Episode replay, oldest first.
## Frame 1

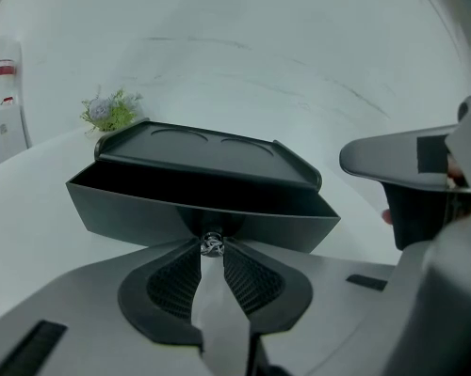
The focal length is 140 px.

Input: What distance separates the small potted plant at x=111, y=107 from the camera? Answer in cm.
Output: Approx. 24.6 cm
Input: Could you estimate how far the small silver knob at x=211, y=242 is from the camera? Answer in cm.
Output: Approx. 10.2 cm
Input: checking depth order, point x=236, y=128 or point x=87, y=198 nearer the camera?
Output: Point x=87, y=198
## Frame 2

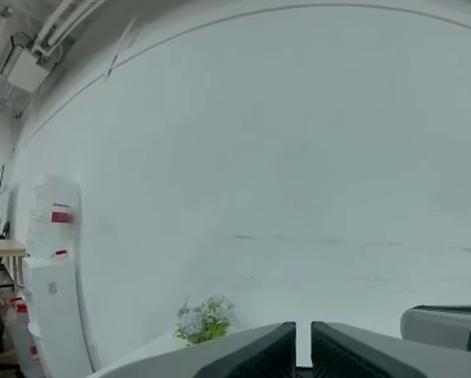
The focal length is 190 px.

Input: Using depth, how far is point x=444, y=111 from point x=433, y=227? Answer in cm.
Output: Approx. 40.5 cm
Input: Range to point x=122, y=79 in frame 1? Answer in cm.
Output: Approx. 30.2 cm
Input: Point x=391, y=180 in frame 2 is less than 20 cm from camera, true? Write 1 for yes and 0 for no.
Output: 0
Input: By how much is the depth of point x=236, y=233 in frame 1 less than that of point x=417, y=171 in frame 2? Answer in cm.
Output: 29.6 cm
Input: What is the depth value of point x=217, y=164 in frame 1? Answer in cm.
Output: Approx. 13.2 cm
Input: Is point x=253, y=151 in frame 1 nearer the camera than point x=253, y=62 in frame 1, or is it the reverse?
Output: Point x=253, y=151 in frame 1
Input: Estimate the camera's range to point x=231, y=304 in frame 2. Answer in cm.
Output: Approx. 51.9 cm
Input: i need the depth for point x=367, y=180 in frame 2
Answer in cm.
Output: Approx. 46.8 cm
